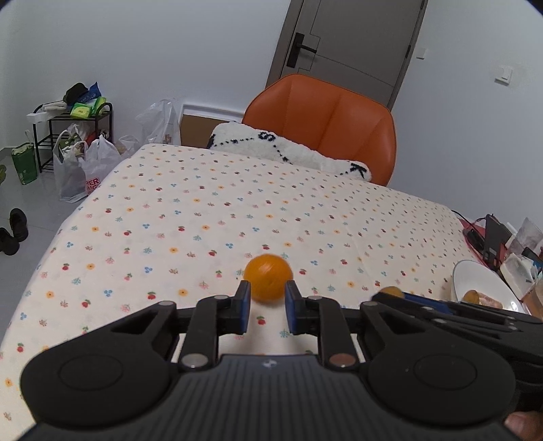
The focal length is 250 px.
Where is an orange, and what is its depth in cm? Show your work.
Position in the image: (266, 271)
Endpoints: (260, 255), (278, 299)
Span in the image = sqrt((278 - 260)^2 + (299 - 255)^2) = 48 px
Real span ≈ 3.7 cm
Depth = focal length * real span / span in the image = 250 * 3.7 / 48 = 19.3 cm
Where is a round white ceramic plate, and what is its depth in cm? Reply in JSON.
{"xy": [470, 274], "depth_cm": 27.2}
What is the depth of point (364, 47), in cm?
124.0
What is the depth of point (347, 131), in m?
0.712
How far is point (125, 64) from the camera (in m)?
1.169
